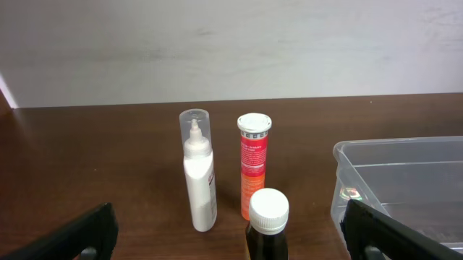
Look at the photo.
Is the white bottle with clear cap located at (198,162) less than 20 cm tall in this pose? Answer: Yes
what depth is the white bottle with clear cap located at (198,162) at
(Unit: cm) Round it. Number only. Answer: 24
